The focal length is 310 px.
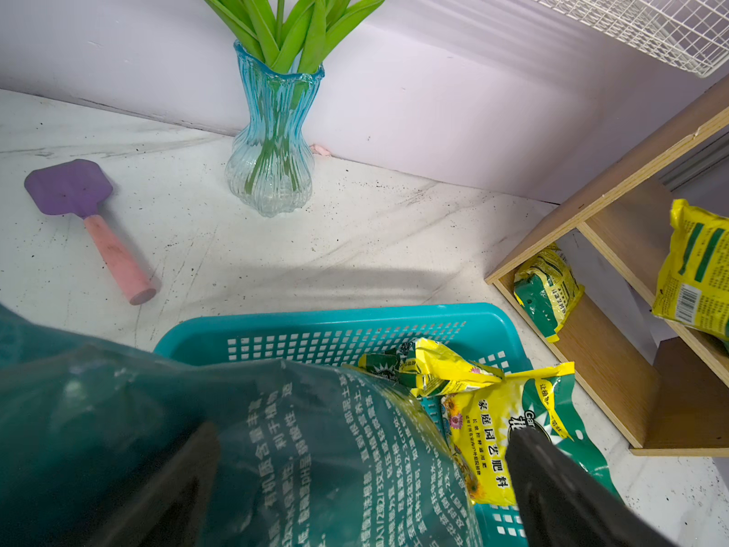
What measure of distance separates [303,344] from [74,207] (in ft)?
0.971

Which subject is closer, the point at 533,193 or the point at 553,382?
the point at 553,382

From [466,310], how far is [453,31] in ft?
1.028

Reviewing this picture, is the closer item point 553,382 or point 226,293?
point 553,382

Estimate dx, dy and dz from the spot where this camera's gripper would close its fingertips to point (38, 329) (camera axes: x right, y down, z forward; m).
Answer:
(-0.075, -0.037, -0.026)

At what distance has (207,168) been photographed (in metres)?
0.436

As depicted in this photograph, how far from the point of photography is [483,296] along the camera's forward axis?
499 mm

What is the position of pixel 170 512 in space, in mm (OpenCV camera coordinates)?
(-47, 54, 75)

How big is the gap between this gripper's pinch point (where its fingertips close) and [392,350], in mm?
256

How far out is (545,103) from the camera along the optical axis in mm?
456

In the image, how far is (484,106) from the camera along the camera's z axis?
17.85 inches

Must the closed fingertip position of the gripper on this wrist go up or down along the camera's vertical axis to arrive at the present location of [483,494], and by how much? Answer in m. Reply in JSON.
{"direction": "down", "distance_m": 0.167}

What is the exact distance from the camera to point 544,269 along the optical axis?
479 millimetres

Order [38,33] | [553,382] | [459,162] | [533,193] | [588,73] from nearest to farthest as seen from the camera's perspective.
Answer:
[553,382], [38,33], [588,73], [459,162], [533,193]

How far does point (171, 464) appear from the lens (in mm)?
74

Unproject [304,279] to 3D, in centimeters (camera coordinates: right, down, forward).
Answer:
(-8.0, 0.7, 41.0)

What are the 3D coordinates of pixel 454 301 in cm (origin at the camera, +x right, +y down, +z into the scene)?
(13.9, 4.1, 47.4)

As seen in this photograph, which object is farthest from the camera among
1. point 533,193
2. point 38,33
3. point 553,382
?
point 533,193

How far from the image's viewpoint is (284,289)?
39.5cm

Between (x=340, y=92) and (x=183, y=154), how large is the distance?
0.235 meters

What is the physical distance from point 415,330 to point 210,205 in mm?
309

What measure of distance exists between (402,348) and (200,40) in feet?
1.359

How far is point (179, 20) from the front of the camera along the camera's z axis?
0.346m

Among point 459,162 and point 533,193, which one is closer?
point 459,162

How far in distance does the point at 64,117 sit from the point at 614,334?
2.895 ft

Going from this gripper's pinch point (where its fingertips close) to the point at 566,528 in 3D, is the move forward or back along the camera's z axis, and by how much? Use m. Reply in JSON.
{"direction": "back", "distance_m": 0.020}

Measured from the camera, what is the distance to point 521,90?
0.436 m
